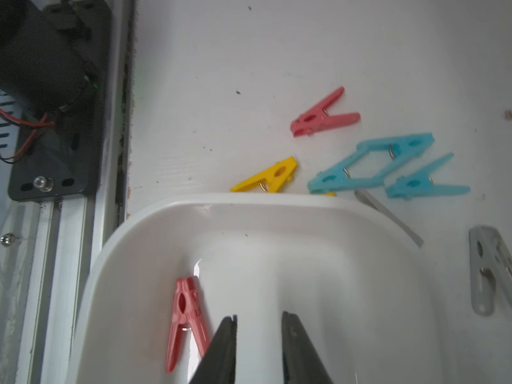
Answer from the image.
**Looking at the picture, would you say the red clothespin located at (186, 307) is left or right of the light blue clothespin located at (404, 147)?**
left

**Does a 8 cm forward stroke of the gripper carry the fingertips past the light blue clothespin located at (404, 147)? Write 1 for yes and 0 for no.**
0

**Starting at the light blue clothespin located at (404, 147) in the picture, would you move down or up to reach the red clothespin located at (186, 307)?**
down

